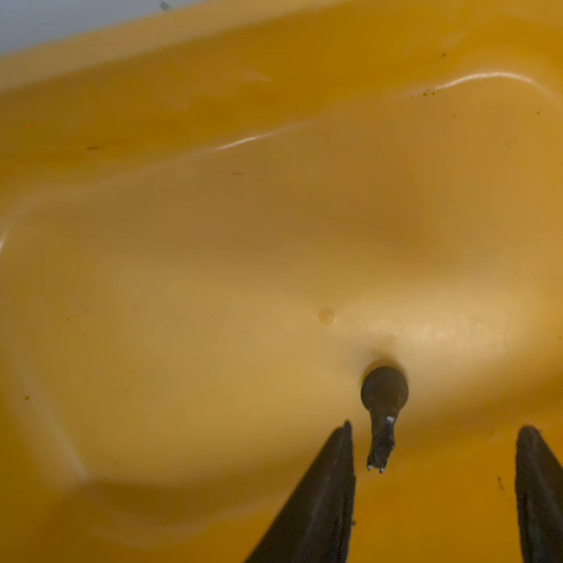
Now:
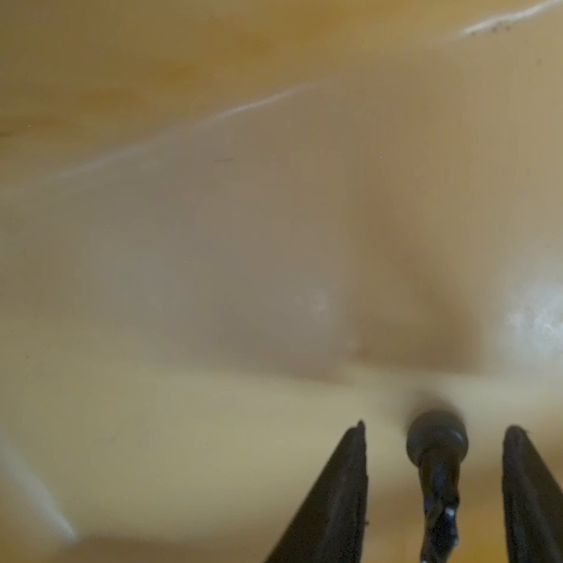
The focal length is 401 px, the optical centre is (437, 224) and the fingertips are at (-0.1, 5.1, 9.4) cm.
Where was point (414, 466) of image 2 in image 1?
[366, 409]
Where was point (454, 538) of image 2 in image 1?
[392, 445]
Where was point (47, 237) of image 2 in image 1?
[100, 224]
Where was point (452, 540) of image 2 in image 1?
[391, 446]
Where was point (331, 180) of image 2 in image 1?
[311, 190]
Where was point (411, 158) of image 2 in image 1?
[368, 177]
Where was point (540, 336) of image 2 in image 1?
[461, 309]
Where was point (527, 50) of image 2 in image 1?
[446, 108]
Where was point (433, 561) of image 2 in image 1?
[376, 464]
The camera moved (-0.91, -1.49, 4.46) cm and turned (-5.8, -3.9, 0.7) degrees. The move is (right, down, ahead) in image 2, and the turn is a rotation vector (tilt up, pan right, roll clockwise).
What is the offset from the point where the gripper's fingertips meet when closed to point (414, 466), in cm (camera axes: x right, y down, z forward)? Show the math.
Same point in image 1: (366, 409)
Lens distortion: small
With the camera's turn undone = (366, 409) rotated by (5.8, 3.9, -0.7) degrees = (398, 361)
Disparity in y = 361 − 466 = -105 px
Pixels from centre = 361 − 224 = 137 px
Depth = (focal length × move down − pixels from centre × move ahead) / disparity = (401 × (-1.49) − 137 × 4.46) / (-105) = (-597.49 − 611.02) / (-105) = -1208.51 / (-105) = 11.5 cm
Right of the camera ≈ -0.7 cm
Down from the camera ≈ 6.5 cm
Offset = (right, down, depth) − fingertips = (-0.7, 6.5, 11.5) − (-0.1, 5.1, 9.4) = (-0.6, 1.4, 2.1) cm
Would the fingertips close on that exact spot? no
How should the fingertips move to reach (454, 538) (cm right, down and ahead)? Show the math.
Same point in image 1: (392, 445)
Lens distortion: small
With the camera's turn undone = (392, 445) rotated by (5.8, 3.9, -0.7) degrees = (423, 394)
Disparity in y = 394 − 538 = -144 px
Pixels from centre = 394 − 224 = 170 px
Depth = (focal length × move down − pixels from centre × move ahead) / disparity = (401 × (-1.49) − 170 × 4.46) / (-144) = (-597.49 − 758.2) / (-144) = -1355.69 / (-144) = 9.4 cm
Right of the camera ≈ 0.4 cm
Down from the camera ≈ 6.9 cm
Offset = (right, down, depth) − fingertips = (0.4, 6.9, 9.4) − (-0.1, 5.1, 9.4) = (0.5, 1.8, 0.0) cm
Would the fingertips close on that exact spot? maybe
